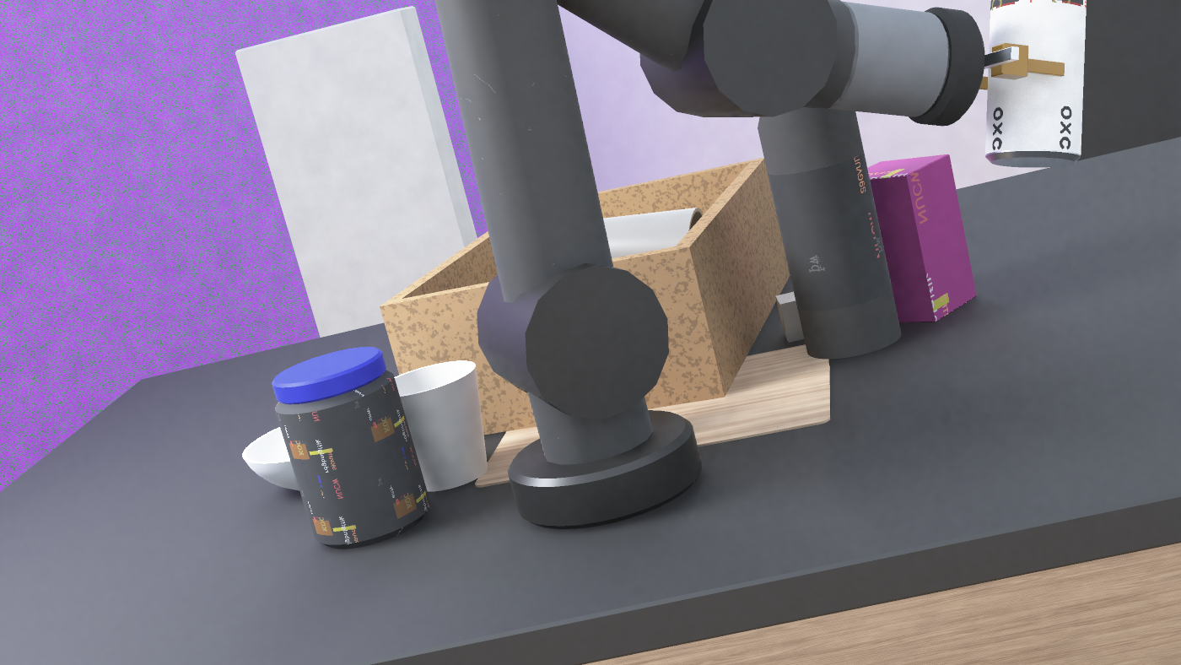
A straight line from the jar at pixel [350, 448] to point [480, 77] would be 26.7 centimeters long.
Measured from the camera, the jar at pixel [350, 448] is 99.5 centimeters away.
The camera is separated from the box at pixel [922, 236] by 118.7 centimeters.
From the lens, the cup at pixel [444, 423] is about 107.0 centimeters away.
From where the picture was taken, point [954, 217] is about 122.0 centimeters away.
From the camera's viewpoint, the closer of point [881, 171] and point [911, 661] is point [881, 171].
